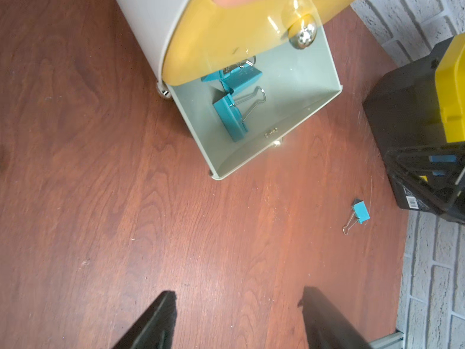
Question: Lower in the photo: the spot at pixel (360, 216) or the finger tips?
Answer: the finger tips

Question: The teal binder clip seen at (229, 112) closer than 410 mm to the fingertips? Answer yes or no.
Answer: yes

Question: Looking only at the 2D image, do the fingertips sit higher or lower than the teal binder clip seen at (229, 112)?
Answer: lower

